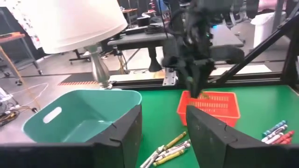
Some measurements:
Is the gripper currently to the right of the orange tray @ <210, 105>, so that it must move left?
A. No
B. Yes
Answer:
A. No
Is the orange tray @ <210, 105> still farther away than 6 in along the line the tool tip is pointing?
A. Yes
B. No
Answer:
A. Yes
